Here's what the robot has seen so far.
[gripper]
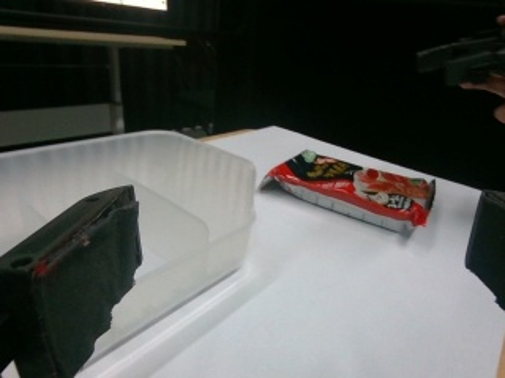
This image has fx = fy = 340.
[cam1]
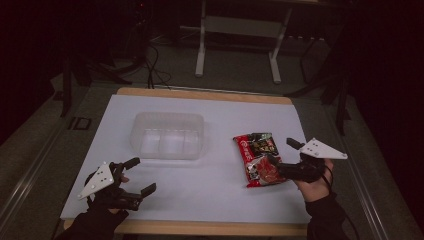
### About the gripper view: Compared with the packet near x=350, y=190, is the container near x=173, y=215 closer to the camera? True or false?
True

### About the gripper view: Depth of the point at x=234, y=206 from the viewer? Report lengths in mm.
312

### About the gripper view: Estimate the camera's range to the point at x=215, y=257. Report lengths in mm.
264

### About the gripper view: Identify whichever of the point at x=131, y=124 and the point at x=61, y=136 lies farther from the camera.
point at x=131, y=124

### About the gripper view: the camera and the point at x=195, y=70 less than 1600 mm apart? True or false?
False

